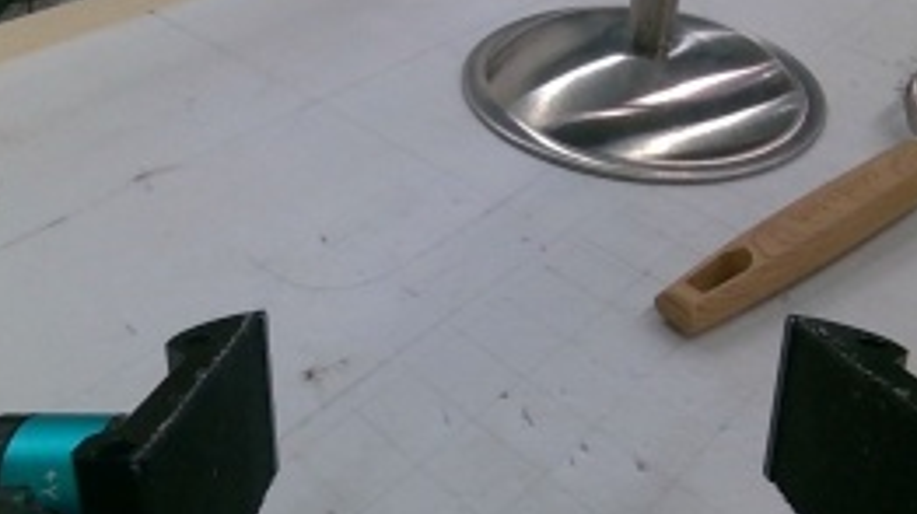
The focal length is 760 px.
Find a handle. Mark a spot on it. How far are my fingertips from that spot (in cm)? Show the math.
Where the fingertips would meet: at (513, 375), depth ~ 11.4 cm
Handle: at (852, 208), depth ~ 23.4 cm
Ahead = object depth - fingertip depth = 23.4 - 11.4 = 12.0 cm
Right of the fingertips ~ 11.5 cm
Down from the fingertips ~ -4.4 cm
Straight-line distance = sqrt(ahead**2 + right**2 + down**2) = sqrt(12.0**2 + 11.5**2 + (-4.4)**2) = 17.2 cm
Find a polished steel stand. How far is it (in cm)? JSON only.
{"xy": [635, 92], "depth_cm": 30.3}
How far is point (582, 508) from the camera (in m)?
0.18
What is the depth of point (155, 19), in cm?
37.1
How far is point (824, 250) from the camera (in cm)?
22.9
